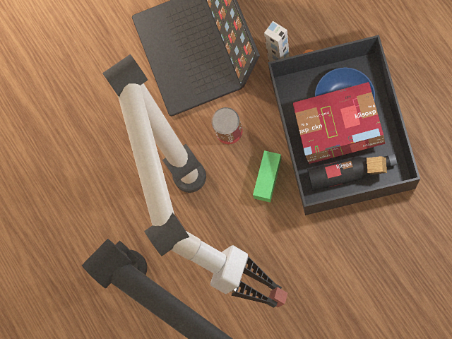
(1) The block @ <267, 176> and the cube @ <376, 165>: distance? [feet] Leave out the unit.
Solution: 0.9
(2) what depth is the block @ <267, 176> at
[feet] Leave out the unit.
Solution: 8.0
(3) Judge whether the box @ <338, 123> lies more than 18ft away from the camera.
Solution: no
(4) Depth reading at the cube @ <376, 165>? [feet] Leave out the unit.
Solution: 7.8
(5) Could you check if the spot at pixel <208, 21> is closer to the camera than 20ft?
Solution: yes
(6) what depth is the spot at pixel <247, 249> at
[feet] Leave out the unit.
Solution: 8.0
